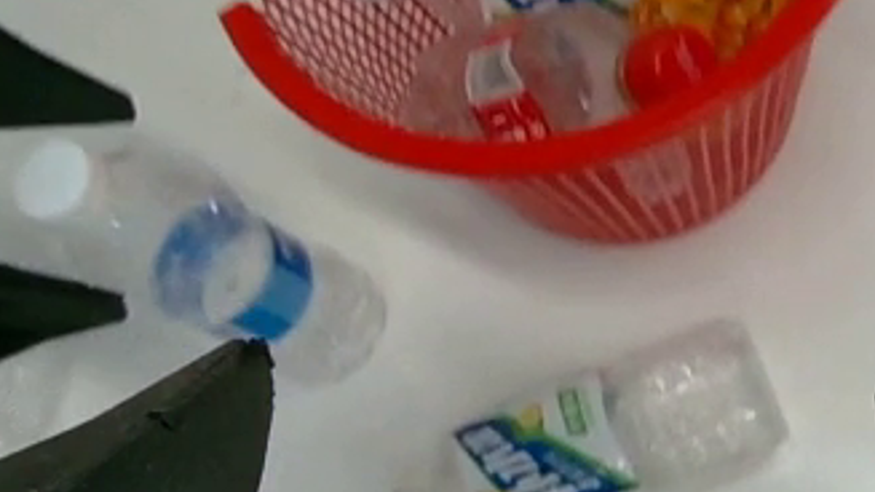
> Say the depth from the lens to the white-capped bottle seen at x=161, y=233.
16.1 inches
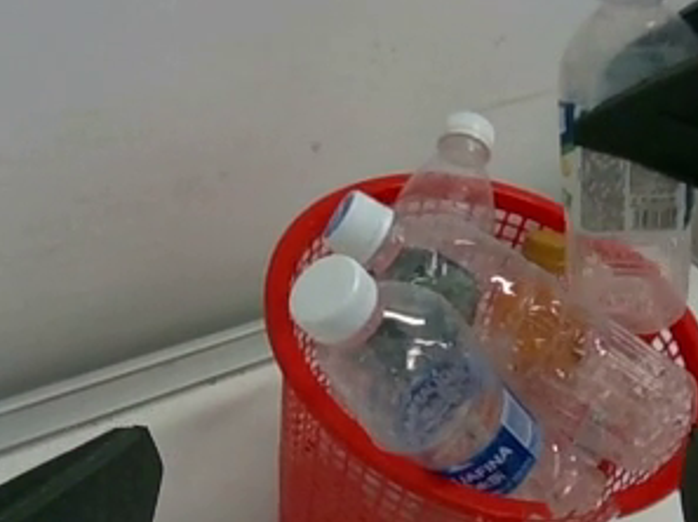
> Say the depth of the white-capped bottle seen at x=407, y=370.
15.0 inches
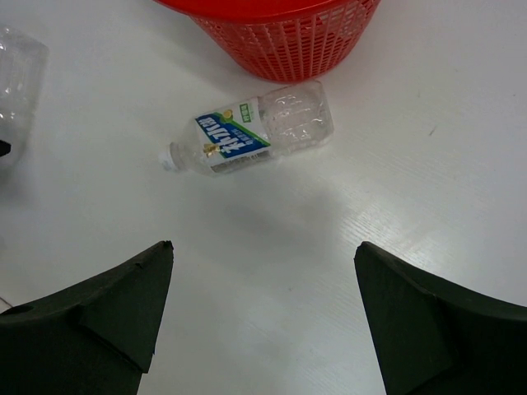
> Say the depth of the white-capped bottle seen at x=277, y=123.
13.0 inches
